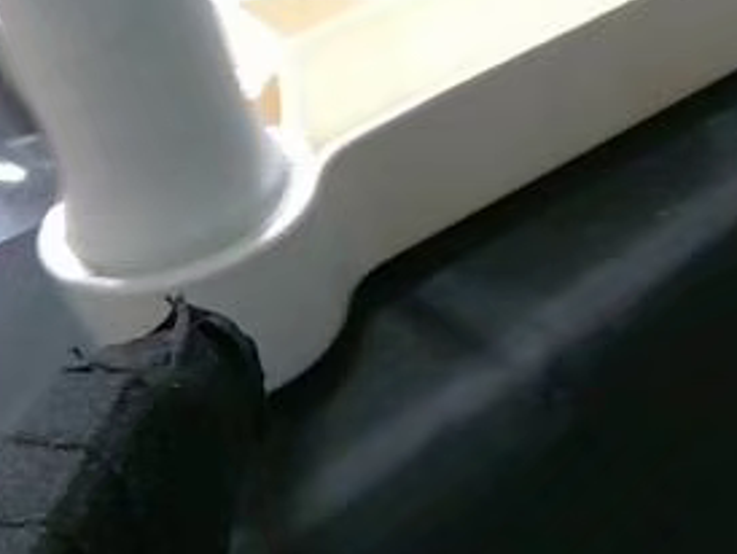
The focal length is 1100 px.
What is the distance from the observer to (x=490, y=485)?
0.608 feet

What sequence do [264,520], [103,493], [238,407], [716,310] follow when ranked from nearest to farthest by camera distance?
1. [103,493]
2. [238,407]
3. [264,520]
4. [716,310]

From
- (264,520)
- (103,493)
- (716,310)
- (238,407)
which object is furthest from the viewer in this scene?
(716,310)

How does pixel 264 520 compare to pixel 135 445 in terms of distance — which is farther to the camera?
pixel 264 520

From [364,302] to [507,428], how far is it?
1.60 inches

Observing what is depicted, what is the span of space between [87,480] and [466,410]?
0.115 metres

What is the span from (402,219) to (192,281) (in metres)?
0.049

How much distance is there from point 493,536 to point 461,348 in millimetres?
33

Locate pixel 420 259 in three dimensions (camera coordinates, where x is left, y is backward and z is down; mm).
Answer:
(-11, -218, -4)

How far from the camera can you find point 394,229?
213 mm

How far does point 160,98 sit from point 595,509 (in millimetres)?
106

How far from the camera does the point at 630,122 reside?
0.771ft

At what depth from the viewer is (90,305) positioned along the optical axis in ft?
0.609

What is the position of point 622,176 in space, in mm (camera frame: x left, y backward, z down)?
(-54, -227, -21)

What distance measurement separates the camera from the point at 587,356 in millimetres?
193

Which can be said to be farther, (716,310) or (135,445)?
(716,310)

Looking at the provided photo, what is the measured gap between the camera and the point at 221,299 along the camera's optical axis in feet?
0.597

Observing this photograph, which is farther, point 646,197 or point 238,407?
point 646,197

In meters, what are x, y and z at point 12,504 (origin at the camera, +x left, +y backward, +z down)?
(0.023, -0.075, 0.014)

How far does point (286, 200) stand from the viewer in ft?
0.621

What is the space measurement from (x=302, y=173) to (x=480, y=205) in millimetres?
45

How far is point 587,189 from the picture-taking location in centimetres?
22.5

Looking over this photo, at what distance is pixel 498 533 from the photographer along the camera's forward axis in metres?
0.189
